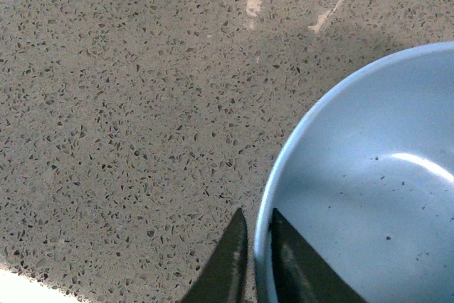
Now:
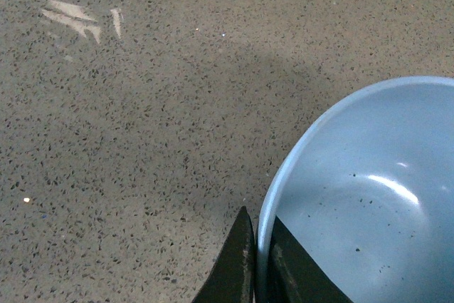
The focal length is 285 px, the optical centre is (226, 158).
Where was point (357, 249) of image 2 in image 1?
moved
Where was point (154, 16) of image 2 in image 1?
out of view
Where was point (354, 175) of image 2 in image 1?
moved
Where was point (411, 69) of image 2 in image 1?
out of view
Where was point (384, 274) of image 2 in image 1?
moved
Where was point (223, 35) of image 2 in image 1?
out of view
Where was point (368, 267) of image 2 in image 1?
moved
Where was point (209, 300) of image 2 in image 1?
on the gripper
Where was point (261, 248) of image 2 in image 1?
on the gripper
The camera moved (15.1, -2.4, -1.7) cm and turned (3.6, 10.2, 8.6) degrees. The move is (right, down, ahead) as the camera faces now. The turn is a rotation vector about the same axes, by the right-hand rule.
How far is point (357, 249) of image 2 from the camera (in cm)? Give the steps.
Same point in image 1: it moved, so can't triangulate
Depth by eye ≈ 13.5 cm
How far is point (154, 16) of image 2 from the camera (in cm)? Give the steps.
Same point in image 1: out of view, so can't triangulate
Depth by eye ≈ 21.7 cm
